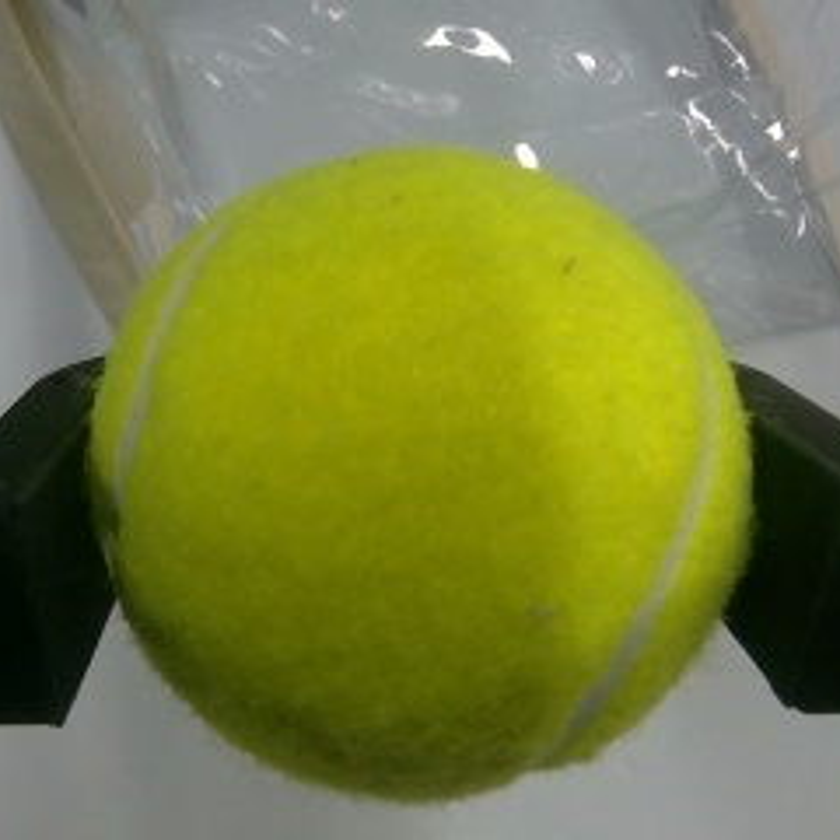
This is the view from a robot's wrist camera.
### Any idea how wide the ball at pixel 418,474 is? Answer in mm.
69 mm

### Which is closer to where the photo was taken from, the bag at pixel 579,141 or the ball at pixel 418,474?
Looks like the ball.

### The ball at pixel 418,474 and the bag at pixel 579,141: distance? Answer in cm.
Straight line: 27.2 cm.

